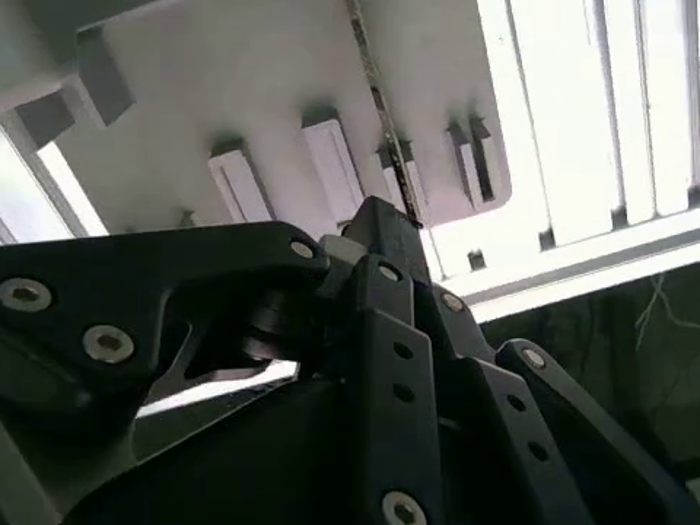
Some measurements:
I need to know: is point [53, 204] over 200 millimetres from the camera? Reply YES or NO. YES.
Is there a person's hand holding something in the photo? No, no hand is visible.
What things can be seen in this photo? A black mechanical gripper with metal screws, a pale panel with raised rectangular pieces and slots, and a bright white ribbed surface.
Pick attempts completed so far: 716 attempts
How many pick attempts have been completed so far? 716 attempts
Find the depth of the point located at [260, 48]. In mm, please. 257
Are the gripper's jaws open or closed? Closed
